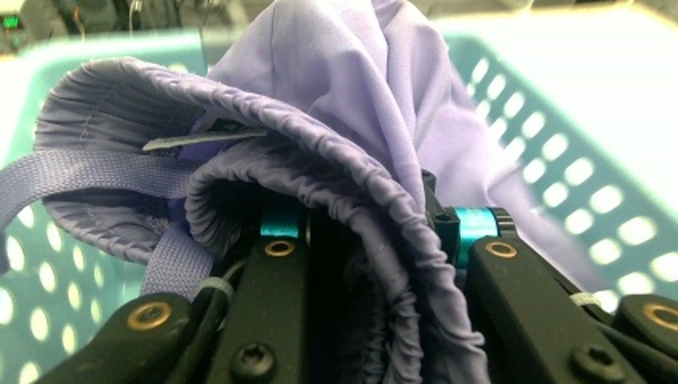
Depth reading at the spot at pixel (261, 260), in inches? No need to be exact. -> 3
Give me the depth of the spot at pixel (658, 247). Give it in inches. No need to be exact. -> 5
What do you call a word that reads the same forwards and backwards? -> A palindrome
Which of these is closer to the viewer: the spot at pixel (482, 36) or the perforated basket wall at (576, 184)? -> perforated basket wall at (576, 184)
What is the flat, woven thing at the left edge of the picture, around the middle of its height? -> It is a light purple strap or drawstring.
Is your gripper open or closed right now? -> It is partly open, with fabric between its two fingers.
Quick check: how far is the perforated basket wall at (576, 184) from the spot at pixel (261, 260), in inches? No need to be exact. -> 6
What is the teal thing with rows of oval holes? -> A plastic laundry basket
